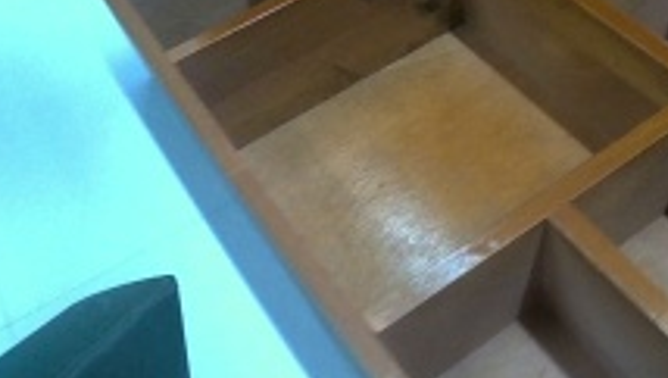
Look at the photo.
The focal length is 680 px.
The camera sees pixel x=73, y=95 at a depth of 33 cm.
Of pixel x=245, y=4 and pixel x=628, y=32, the one farther from the camera is pixel x=245, y=4.
The depth of pixel x=276, y=329 is 23 cm.
The distance from the camera to pixel x=563, y=132 exceeds that to pixel x=463, y=298 by 7 cm.
The 3D distance between pixel x=463, y=298 and pixel x=73, y=95 comes to 22 cm.
The range from the camera to pixel x=638, y=242 is 21 cm.
In the real scene, pixel x=245, y=4 and pixel x=563, y=132 are separated by 15 cm, point to point.
